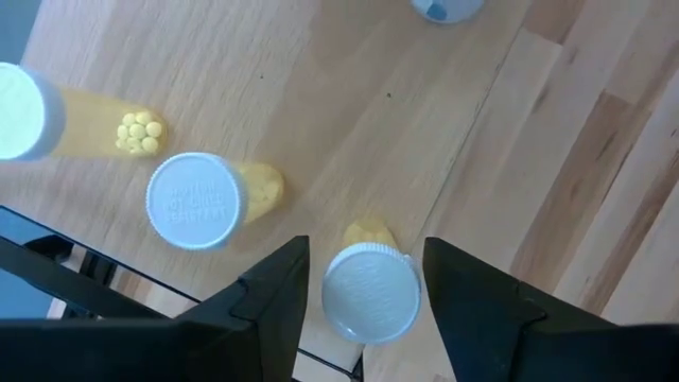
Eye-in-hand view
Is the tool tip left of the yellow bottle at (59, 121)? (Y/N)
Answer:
N
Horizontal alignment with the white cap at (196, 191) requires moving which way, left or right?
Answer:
Pretty sure it's left.
